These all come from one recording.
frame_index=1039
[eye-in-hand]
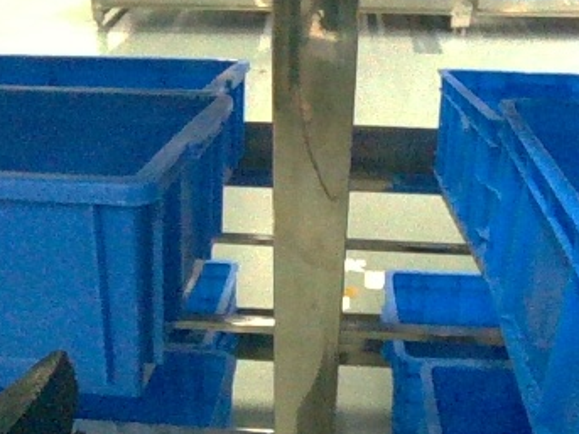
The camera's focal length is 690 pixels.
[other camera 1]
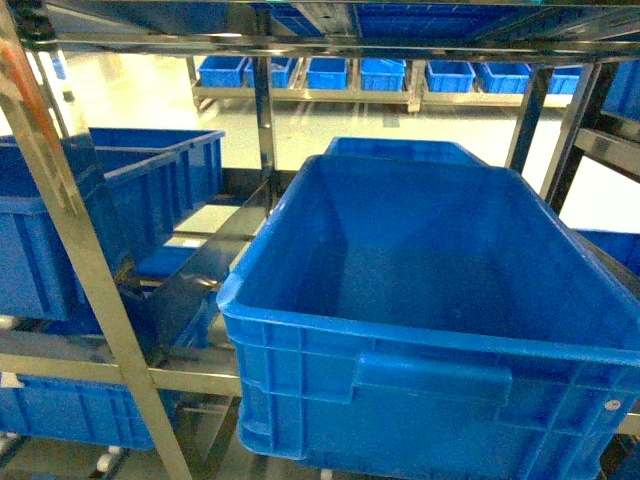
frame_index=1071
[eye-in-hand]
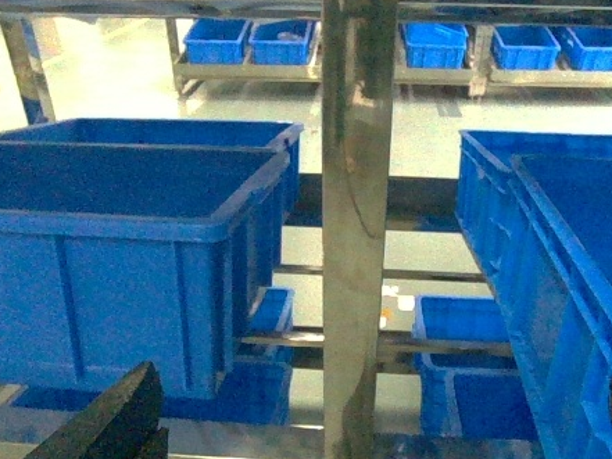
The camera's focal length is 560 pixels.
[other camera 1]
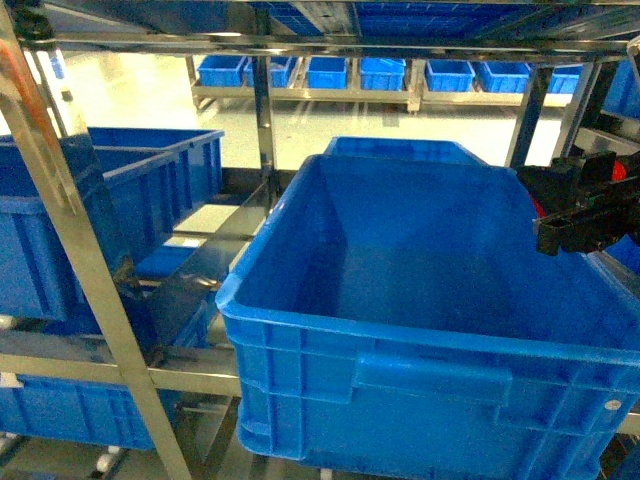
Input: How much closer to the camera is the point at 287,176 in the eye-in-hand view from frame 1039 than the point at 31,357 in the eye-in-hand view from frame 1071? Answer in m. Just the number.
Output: 0.175
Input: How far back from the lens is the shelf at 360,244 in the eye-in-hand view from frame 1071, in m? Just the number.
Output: 0.336
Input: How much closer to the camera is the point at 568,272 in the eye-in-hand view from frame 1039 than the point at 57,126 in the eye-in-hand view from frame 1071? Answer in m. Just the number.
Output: 0.644
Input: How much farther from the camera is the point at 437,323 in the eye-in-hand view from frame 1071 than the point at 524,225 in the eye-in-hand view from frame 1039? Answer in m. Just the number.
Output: 0.670
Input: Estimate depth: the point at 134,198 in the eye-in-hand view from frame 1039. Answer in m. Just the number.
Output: 0.431
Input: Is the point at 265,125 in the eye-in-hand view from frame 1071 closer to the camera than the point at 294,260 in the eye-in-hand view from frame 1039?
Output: No
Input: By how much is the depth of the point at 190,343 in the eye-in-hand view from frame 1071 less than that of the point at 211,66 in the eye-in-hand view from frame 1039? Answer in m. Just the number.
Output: 0.562
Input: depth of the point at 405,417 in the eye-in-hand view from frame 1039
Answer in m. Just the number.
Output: 1.025
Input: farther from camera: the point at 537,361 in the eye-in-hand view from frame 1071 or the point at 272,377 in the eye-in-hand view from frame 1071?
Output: point at 272,377 in the eye-in-hand view from frame 1071
